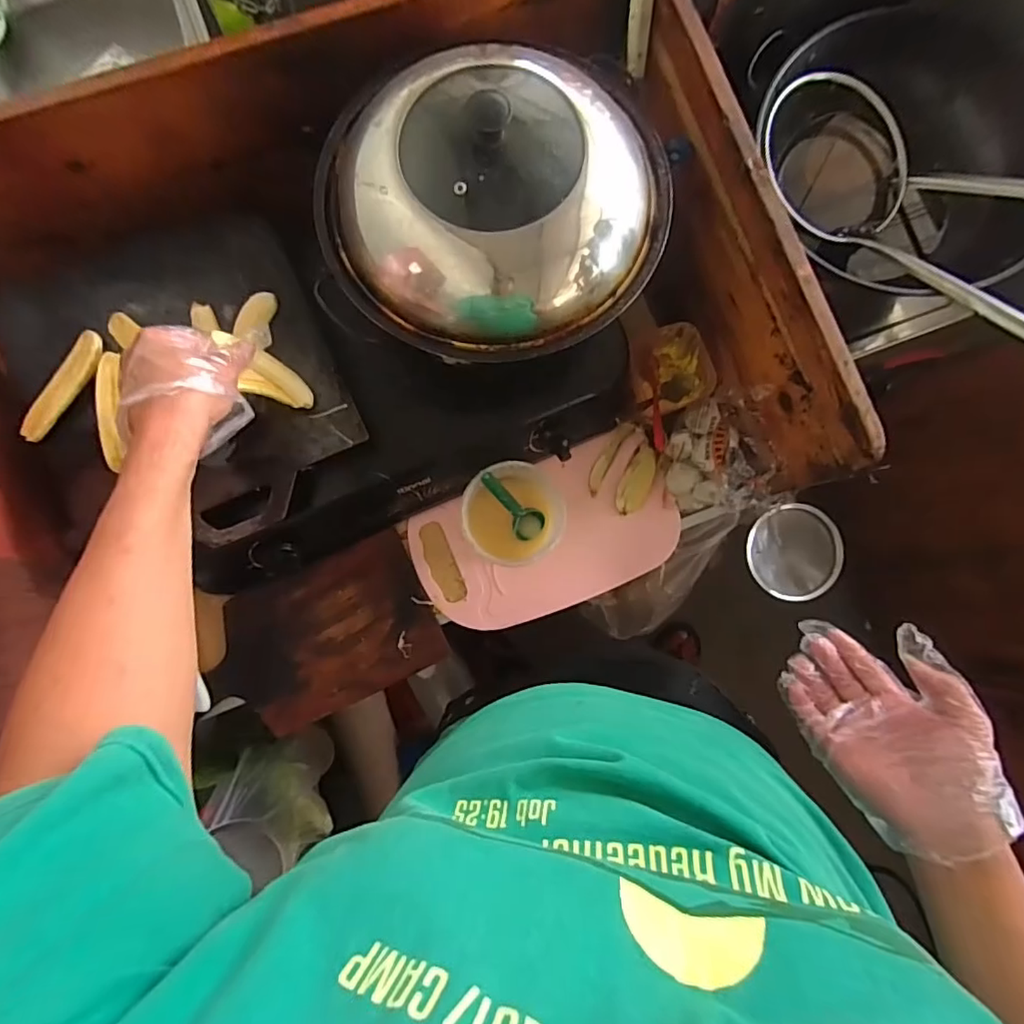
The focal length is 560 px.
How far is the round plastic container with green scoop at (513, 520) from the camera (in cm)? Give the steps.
Edges: (513, 461), (513, 566)
Real span ≈ 12.6 cm
Span in pixels = 566 − 461 = 105 px
Distance = focal length × real span / span in pixels = 560 × 12.6 / 105 = 67.2 cm
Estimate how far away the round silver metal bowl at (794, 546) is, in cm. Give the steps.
Edges: (794, 502), (794, 603)
Real span ≈ 12.1 cm
Span in pixels = 603 − 502 = 101 px
Distance = focal length × real span / span in pixels = 560 × 12.1 / 101 = 67.1 cm
